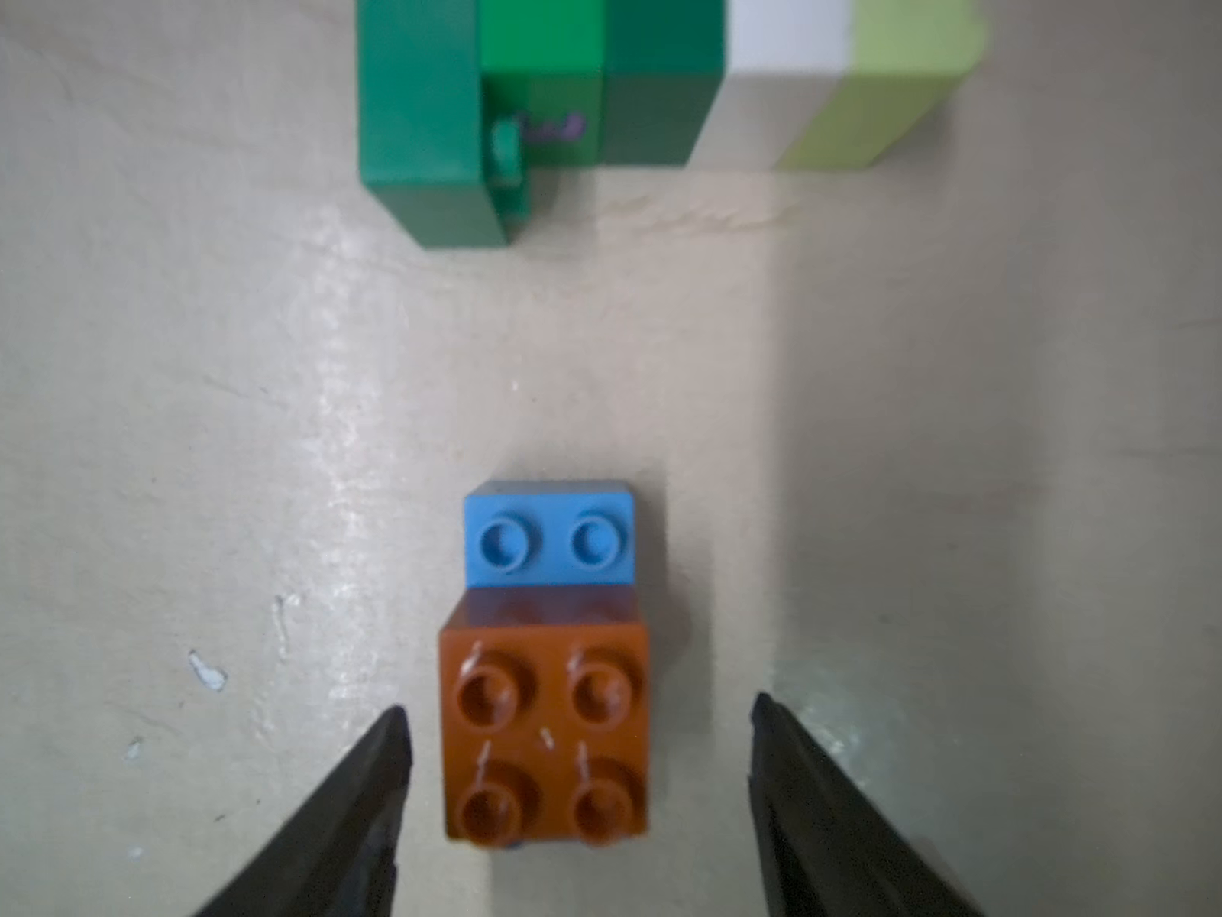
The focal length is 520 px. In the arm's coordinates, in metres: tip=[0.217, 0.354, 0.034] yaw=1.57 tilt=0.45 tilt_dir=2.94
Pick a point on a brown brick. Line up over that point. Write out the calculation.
Brown brick: pixel (546, 729)
Where the gripper would land: (587, 748)
Error right in the picture ≈ -0.007 m
Error up in the picture ≈ 0.012 m
Picture right, in the arm's axes = (cos(yaw), sin(yaw)) = (cos(1.57), sin(1.57)) = (0.001, 1.000)
Picture up, in the arm's axes = (-sin(yaw), cos(yaw)) = (-1.000, 0.001)
Move = error right * picture right + error up * picture up = -0.007 * (0.001, 1.000) + 0.012 * (-1.000, 0.001) = (-0.012, -0.007) m
New position = tip + move = (0.217, 0.354) + (-0.012, -0.007) = (0.205, 0.347) m
Length of the move = sqrt((-0.012)^2 + (-0.007)^2) = 0.014 m
Already lined up (within 0.02 m)? 0.014 < 0.02, so yes
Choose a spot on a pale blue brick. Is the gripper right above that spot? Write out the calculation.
Pale blue brick: pixel (548, 541)
Where the gripper would land: (587, 748)
Error right in the picture ≈ -0.007 m
Error up in the picture ≈ 0.036 m
Picture right, in the arm's axes = (cos(yaw), sin(yaw)) = (cos(1.57), sin(1.57)) = (0.001, 1.000)
Picture up, in the arm's axes = (-sin(yaw), cos(yaw)) = (-1.000, 0.001)
Move = error right * picture right + error up * picture up = -0.007 * (0.001, 1.000) + 0.036 * (-1.000, 0.001) = (-0.036, -0.007) m
New position = tip + move = (0.217, 0.354) + (-0.036, -0.007) = (0.181, 0.347) m
Length of the move = sqrt((-0.036)^2 + (-0.007)^2) = 0.037 m
Lined up (within 0.02 m)? 0.037 >= 0.02, so no
